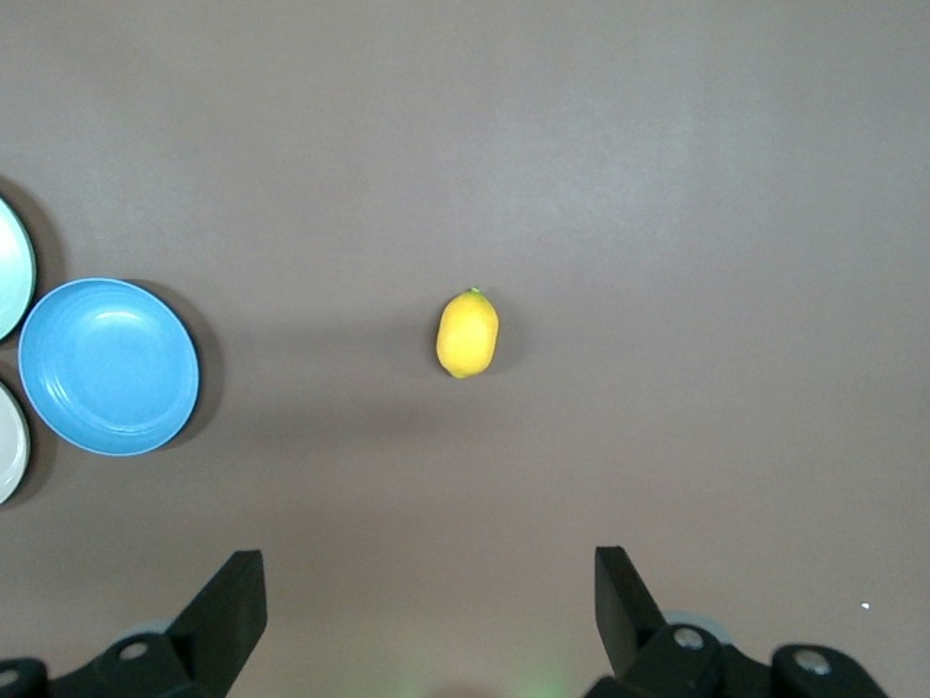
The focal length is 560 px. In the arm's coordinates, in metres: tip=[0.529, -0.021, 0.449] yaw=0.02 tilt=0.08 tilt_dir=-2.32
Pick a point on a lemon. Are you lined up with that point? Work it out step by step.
Lemon: pixel (467, 341)
Where the gripper would land: (477, 342)
Error right in the picture ≈ -0.009 m
Error up in the picture ≈ 0.001 m
Picture right, in the arm's axes = (cos(yaw), sin(yaw)) = (cos(0.02), sin(0.02)) = (1.000, 0.020)
Picture up, in the arm's axes = (-sin(yaw), cos(yaw)) = (-0.020, 1.000)
Move = error right × picture right + error up × picture up = -0.009 × (1.000, 0.020) + 0.001 × (-0.020, 1.000) = (-0.009, 0.001) m
New position = tip + move = (0.529, -0.021) + (-0.009, 0.001) = (0.520, -0.020) m
Length of the move = √((-0.009)² + 0.001²) = 0.009 m
Lined up (within 0.02 m)? 0.009 < 0.02, so yes
